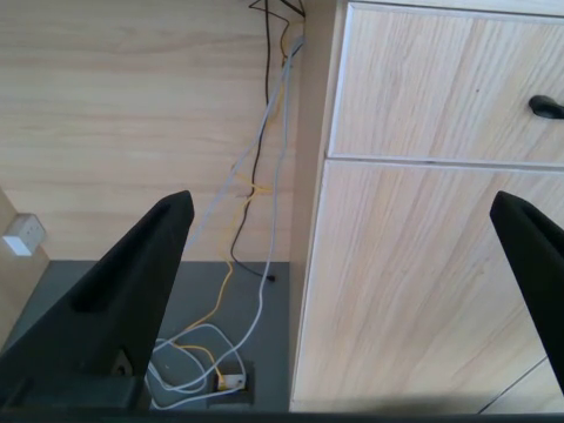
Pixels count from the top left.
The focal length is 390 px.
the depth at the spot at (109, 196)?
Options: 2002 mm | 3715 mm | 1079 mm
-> 1079 mm
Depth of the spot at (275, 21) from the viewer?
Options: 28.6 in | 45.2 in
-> 28.6 in
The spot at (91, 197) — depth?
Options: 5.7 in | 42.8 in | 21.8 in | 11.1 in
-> 42.8 in
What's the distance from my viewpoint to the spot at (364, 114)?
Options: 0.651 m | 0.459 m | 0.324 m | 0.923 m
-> 0.324 m
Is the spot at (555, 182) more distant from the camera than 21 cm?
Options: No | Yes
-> Yes
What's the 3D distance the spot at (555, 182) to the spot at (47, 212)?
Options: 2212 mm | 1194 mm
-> 1194 mm
